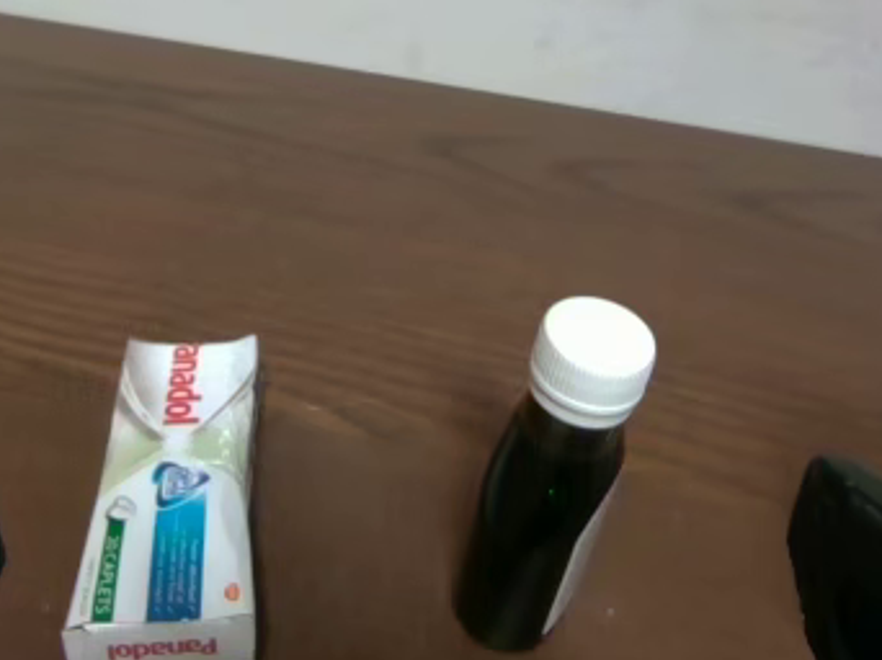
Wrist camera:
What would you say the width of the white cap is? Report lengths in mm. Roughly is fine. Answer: Around 28 mm across.
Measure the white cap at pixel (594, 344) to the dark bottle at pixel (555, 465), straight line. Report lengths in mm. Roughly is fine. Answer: Roughly 35 mm in a straight line.
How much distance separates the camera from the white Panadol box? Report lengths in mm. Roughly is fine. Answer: It's about 233 mm away.
